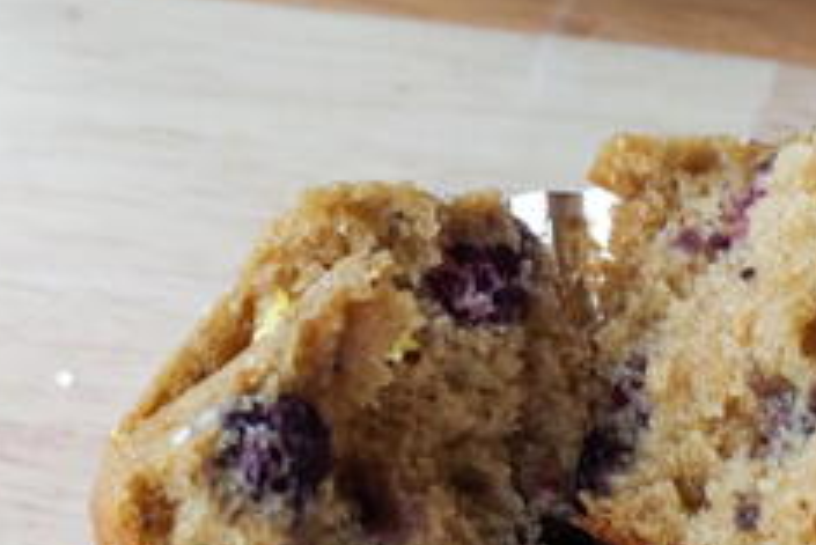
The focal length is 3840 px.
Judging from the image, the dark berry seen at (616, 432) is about 1.4 cm long.
